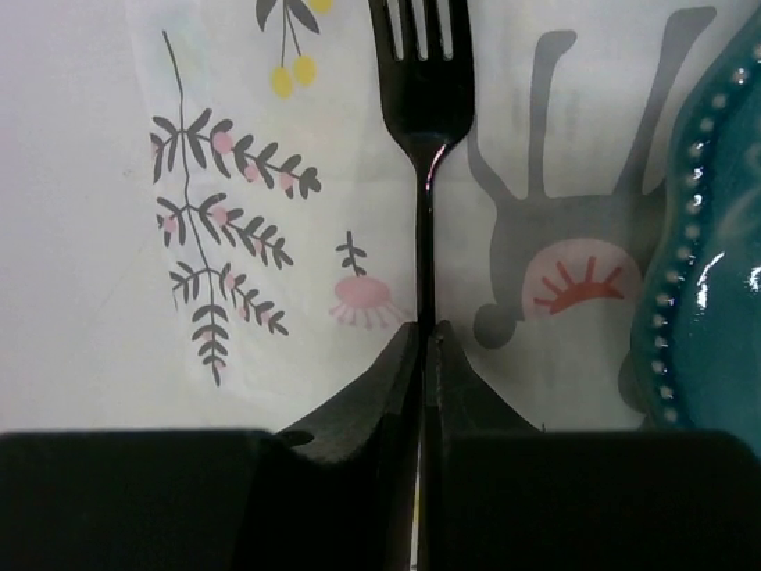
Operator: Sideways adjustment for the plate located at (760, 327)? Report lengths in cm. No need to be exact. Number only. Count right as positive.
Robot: 6
